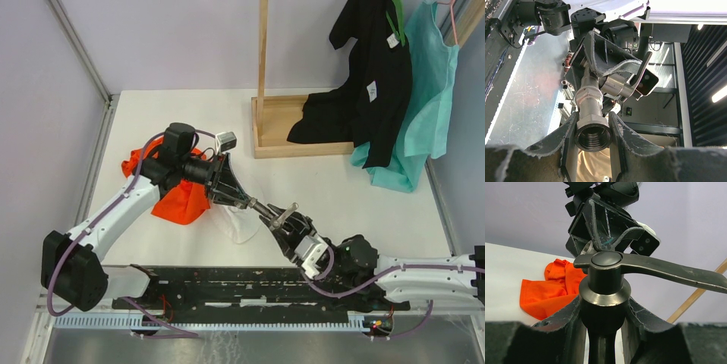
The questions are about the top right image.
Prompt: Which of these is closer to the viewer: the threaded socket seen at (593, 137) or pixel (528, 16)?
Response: The threaded socket seen at (593, 137)

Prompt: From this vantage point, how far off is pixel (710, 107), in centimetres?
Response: Around 311.8 cm

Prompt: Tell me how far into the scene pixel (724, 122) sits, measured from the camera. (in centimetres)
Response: Around 274.8 cm

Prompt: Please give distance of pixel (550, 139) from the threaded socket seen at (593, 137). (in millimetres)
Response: Around 37 mm

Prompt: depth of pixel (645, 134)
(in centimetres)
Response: Around 408.2 cm

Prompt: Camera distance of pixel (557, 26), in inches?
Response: Around 16.5 in

